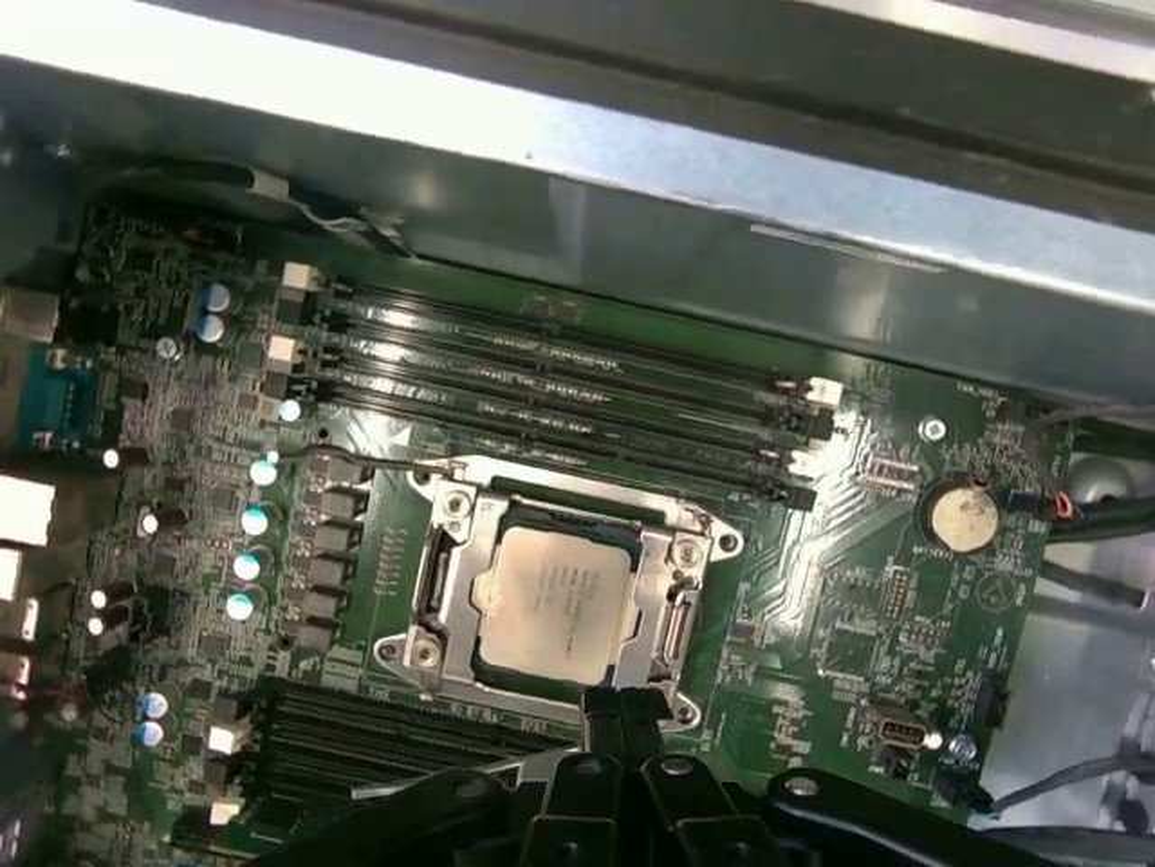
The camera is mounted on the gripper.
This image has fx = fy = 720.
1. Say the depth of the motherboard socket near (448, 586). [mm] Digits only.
213
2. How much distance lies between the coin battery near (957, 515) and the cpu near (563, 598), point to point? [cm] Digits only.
12.0
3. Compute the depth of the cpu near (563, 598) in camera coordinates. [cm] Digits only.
21.2
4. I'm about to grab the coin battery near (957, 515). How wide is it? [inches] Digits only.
0.9
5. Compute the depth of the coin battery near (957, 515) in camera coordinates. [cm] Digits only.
21.2
